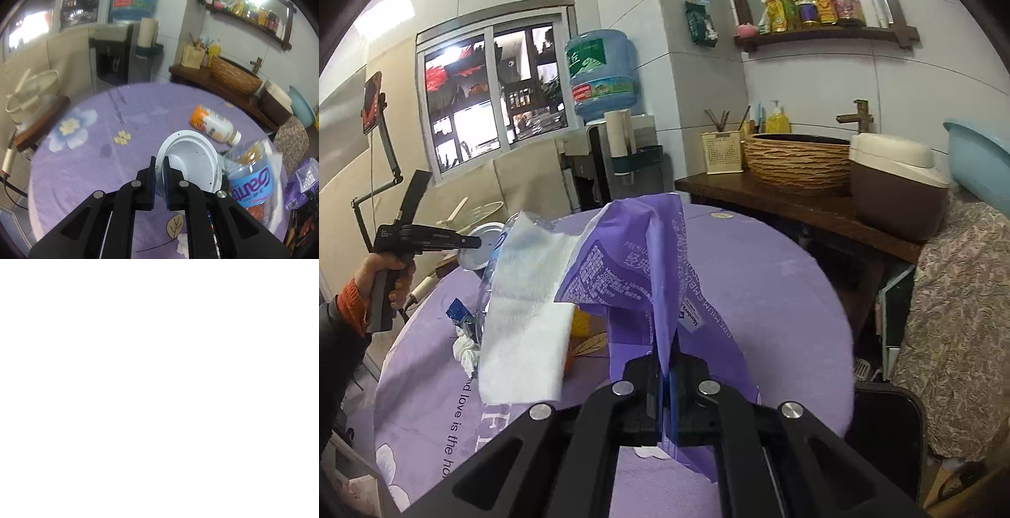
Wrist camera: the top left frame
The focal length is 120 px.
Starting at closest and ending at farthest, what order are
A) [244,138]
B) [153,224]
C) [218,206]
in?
[218,206], [153,224], [244,138]

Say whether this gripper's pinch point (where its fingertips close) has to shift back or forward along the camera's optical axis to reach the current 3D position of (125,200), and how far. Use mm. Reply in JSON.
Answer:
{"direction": "back", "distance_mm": 69}

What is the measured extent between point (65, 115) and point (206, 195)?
38.4 centimetres

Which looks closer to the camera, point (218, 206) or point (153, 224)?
point (218, 206)

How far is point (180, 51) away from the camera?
0.693 meters

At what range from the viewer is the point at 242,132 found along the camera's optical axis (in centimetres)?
34.8

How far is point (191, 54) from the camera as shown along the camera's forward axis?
0.691m

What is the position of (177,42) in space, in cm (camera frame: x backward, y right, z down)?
(-62.0, 11.5, -54.5)

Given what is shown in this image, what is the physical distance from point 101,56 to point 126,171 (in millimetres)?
784

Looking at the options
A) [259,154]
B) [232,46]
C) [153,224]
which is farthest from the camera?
[232,46]

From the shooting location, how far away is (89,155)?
0.220m

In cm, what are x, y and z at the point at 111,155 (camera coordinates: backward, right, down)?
(-23.2, -9.6, 5.3)

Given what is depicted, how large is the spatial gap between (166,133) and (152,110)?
0.290ft

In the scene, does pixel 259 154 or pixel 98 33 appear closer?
pixel 259 154

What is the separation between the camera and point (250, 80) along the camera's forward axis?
49.9 centimetres

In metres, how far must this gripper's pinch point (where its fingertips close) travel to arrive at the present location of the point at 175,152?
0.030

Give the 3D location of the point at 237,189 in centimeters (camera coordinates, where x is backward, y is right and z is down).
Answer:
(-12.8, 10.7, 8.2)

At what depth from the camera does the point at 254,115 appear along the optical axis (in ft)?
1.768

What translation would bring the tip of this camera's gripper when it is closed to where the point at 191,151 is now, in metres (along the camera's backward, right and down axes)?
(-0.022, 0.041, -0.005)

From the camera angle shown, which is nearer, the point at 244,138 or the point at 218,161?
the point at 218,161

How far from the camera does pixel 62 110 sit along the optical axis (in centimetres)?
29.0

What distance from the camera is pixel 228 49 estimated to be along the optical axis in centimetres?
74.4

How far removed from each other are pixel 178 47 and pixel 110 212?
0.837 metres

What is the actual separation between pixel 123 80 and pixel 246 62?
98.2cm

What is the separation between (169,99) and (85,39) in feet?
2.400

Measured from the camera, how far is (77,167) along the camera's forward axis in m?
0.195

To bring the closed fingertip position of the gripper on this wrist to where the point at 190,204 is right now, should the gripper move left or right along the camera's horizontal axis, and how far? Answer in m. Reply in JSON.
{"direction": "right", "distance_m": 0.017}
